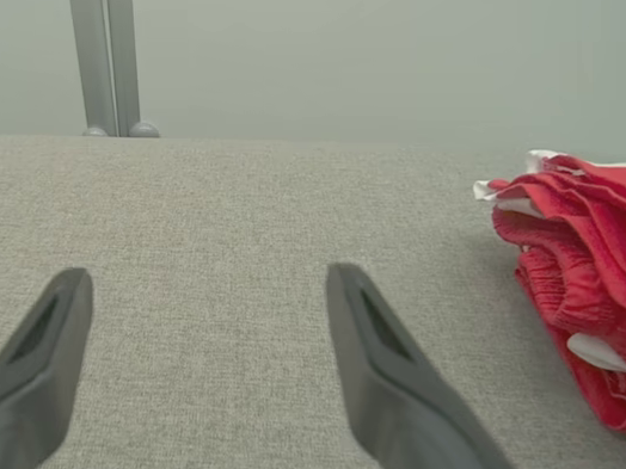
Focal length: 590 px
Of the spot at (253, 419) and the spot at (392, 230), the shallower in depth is the spot at (253, 419).
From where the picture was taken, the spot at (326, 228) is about 338 millimetres away.
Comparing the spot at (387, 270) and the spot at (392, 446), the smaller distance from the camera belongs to the spot at (392, 446).
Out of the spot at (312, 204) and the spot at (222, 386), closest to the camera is the spot at (222, 386).
